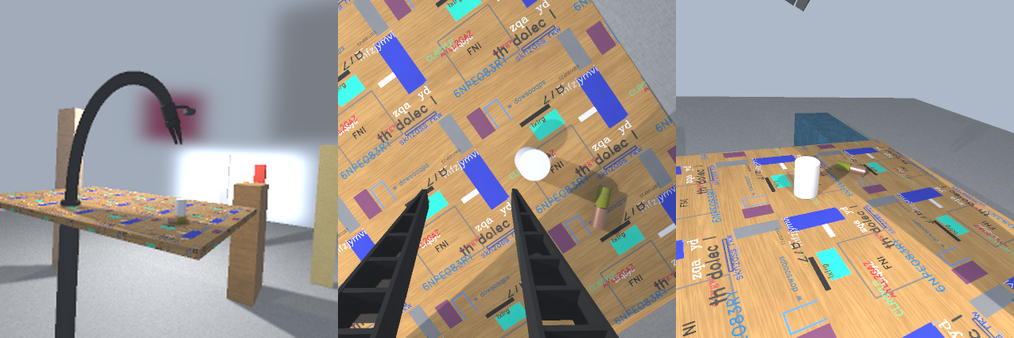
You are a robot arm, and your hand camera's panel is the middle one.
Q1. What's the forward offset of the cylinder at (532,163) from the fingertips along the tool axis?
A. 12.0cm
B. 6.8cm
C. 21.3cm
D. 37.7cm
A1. C.

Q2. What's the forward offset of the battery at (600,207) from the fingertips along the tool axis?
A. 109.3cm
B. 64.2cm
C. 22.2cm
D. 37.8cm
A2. C.

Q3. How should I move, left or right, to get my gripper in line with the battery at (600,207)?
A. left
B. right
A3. B.

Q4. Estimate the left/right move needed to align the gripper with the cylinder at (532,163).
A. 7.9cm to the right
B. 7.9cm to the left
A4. A.

